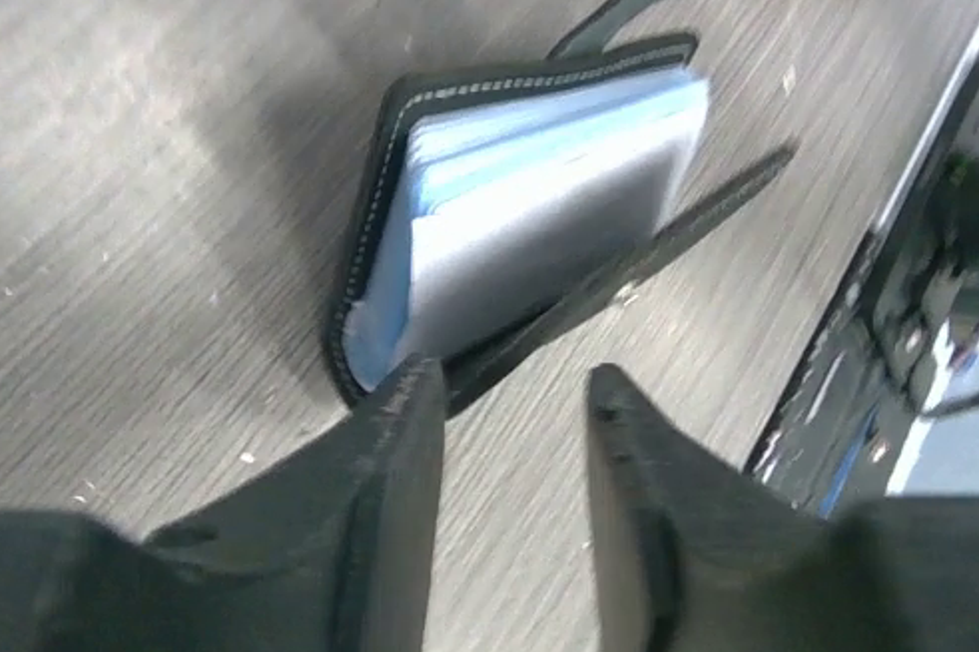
How far to go forward till I'm level with the card holder @ (427, 94)? Measure in millimetres.
46

Is the card holder @ (427, 94) to your left, gripper-wise? Yes or no?
Yes.

